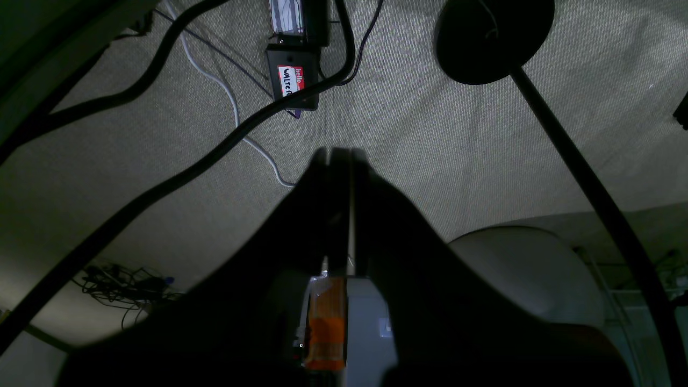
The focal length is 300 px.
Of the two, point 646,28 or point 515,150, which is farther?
point 515,150

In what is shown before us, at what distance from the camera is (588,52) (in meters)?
0.556

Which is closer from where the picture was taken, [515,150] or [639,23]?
[639,23]

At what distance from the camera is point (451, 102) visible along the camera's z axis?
2.134 ft

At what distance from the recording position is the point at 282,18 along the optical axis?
507mm

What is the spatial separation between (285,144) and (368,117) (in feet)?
0.734

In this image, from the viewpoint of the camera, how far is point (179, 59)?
601 millimetres

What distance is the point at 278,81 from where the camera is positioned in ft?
1.900

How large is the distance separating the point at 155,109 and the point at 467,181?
0.818 metres

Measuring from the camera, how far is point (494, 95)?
635 mm

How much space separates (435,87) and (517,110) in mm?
201

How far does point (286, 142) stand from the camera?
0.748 metres

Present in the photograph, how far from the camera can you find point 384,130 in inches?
28.00

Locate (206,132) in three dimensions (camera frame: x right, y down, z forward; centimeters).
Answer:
(-35.0, -15.5, 74.2)

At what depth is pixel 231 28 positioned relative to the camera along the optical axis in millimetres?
554

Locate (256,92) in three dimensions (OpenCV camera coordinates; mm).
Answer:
(-198, -226, 658)

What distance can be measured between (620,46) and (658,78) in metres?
0.133

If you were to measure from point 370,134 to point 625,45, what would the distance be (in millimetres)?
515

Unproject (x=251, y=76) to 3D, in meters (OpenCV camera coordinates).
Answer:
(-0.199, -0.250, 0.628)

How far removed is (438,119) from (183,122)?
0.614m

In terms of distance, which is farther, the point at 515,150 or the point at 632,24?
the point at 515,150
